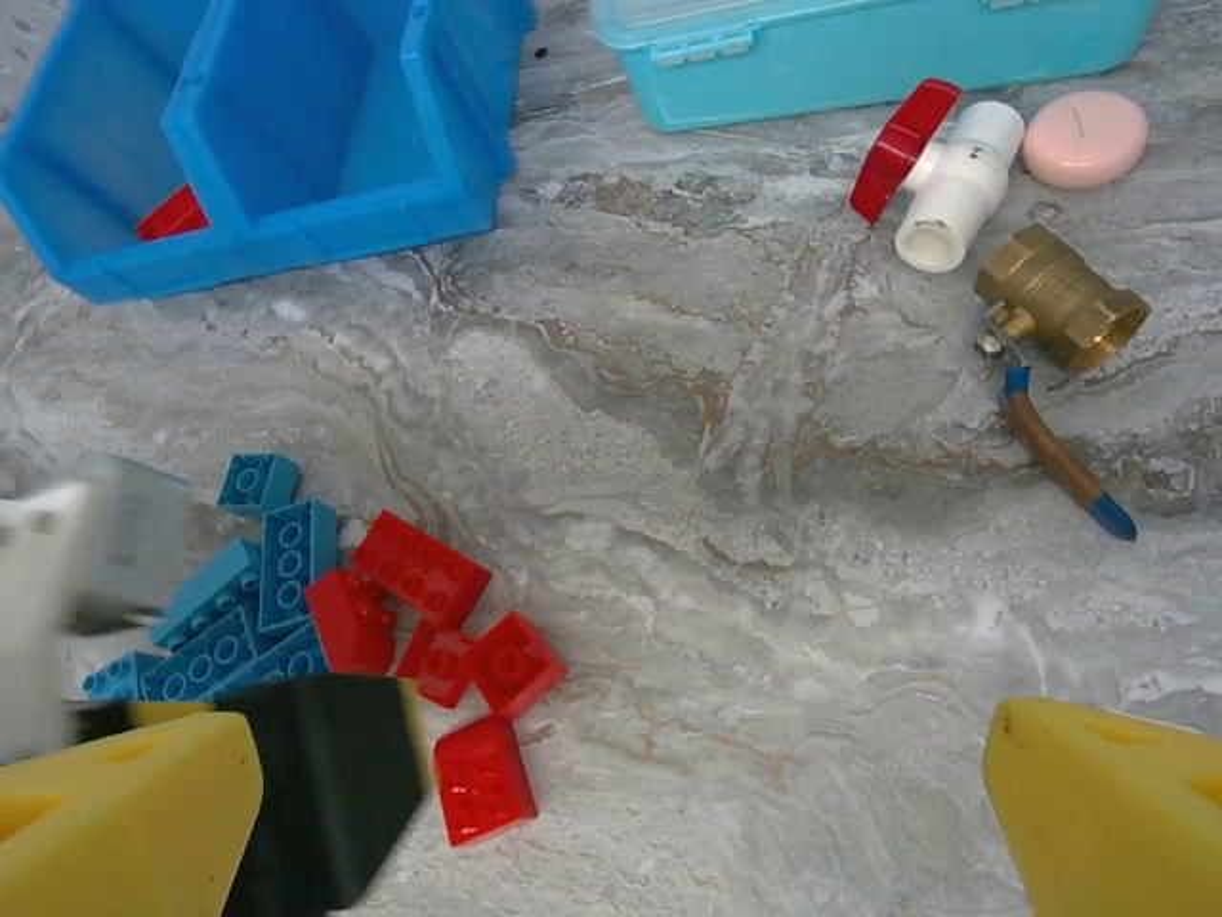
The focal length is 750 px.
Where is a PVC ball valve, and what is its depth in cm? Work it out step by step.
Location: (957, 180)
Edges: (880, 133), (995, 209)
Apparent size = √((995 - 880)² + (209 - 133)²) = 138 px
Actual size ≈ 6.1 cm
Depth = focal length × actual size / apparent size = 750 × 6.1 / 138 = 33.2 cm
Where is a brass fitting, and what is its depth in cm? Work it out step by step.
Location: (1058, 304)
Edges: (993, 257), (1117, 348)
Apparent size = √((1117 - 993)² + (348 - 257)²) = 154 px
Actual size ≈ 6.2 cm
Depth = focal length × actual size / apparent size = 750 × 6.2 / 154 = 30.2 cm
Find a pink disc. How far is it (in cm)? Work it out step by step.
Location: (1083, 138)
Edges: (1086, 92), (1086, 188)
Apparent size = 188 - 92 = 96 px
Actual size ≈ 4.5 cm
Depth = focal length × actual size / apparent size = 750 × 4.5 / 96 = 35.2 cm
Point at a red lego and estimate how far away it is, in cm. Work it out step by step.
Location: (485, 793)
Edges: (465, 727), (495, 831)
Apparent size = √((495 - 465)² + (831 - 727)²) = 108 px
Actual size ≈ 4.3 cm
Depth = focal length × actual size / apparent size = 750 × 4.3 / 108 = 29.9 cm
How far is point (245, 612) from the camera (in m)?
0.366
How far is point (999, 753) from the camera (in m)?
0.092
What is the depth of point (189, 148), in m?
0.411
